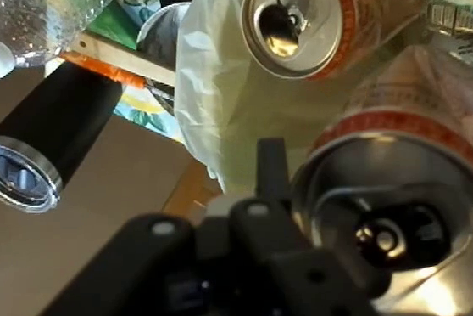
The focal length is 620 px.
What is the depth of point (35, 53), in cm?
47.2
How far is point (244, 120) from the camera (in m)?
0.36
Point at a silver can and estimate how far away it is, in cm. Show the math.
Position in the image: (311, 22)
Opposite edges: (242, 19), (379, 19)
Size in pixels = 379 - 242 = 137 px
Real size ≈ 6.6 cm
Depth = focal length · real size / size in pixels = 620 · 6.6 / 137 = 29.9 cm
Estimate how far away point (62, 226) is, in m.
1.50
